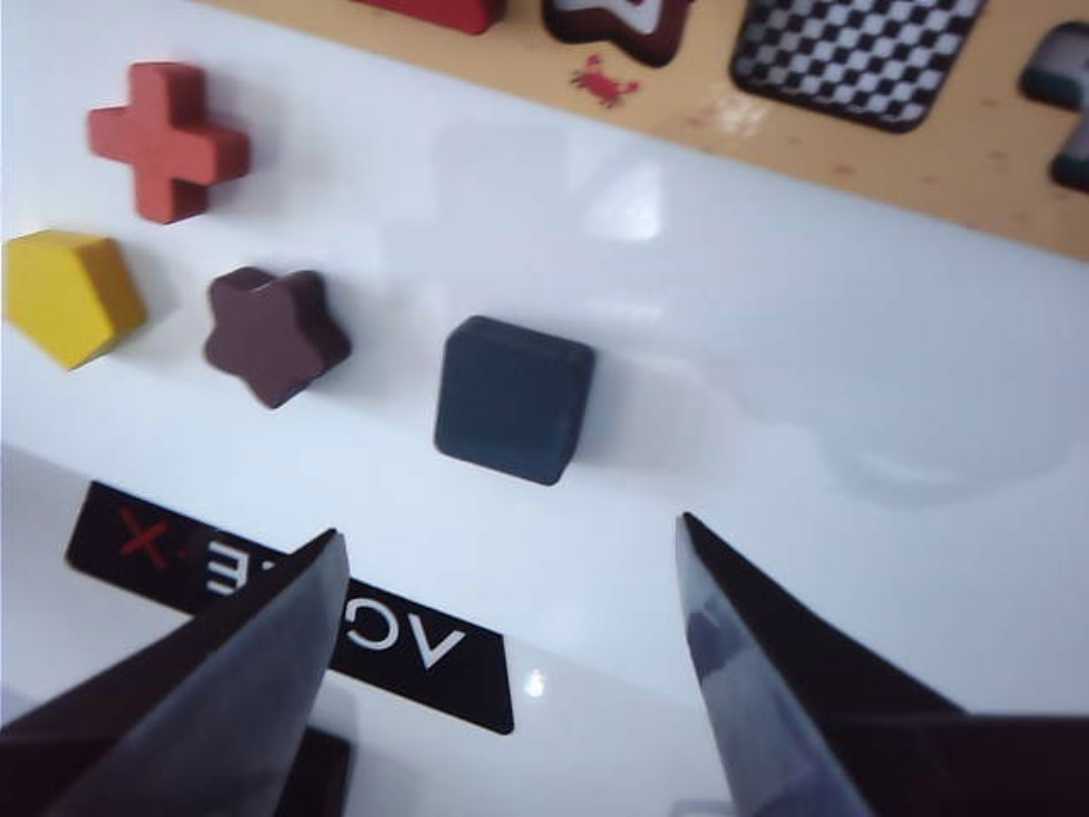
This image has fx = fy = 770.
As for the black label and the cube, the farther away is the black label.
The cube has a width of 3.3 cm.
